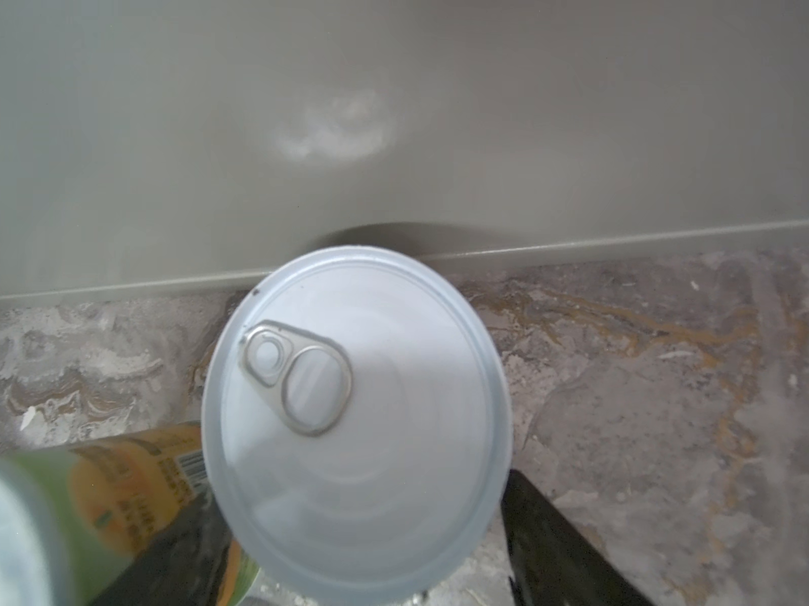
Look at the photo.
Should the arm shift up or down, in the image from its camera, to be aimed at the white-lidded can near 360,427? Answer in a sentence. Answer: Seen from the hand camera, aiming at the white-lidded can near 360,427 calls for a shift up.
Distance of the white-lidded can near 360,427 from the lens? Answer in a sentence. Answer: The picture puts the white-lidded can near 360,427 at a depth of 8.0 cm.
